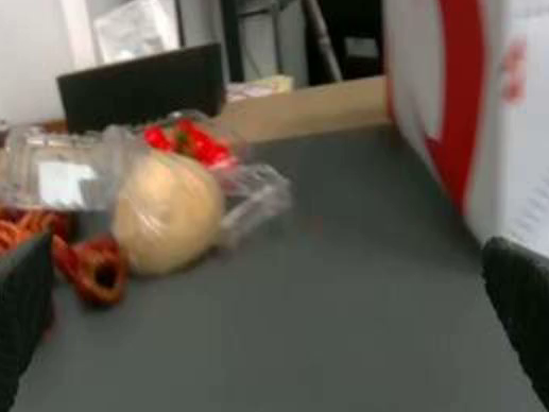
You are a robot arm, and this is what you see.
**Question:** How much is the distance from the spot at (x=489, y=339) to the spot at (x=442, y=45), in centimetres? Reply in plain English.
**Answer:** Straight-line distance, the spot at (x=489, y=339) to the spot at (x=442, y=45): 13.9 cm.

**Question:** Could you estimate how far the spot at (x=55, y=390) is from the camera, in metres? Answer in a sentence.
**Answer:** The spot at (x=55, y=390) has a depth from the camera of 0.248 m.

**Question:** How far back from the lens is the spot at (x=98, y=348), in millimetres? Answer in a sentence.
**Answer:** The z-distance from the camera to the spot at (x=98, y=348) is 274 mm.

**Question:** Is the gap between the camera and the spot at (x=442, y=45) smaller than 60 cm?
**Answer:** Yep

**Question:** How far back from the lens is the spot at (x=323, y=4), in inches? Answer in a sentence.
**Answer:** The depth of the spot at (x=323, y=4) is 103.0 in.

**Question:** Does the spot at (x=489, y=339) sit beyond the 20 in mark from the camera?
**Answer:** Nope

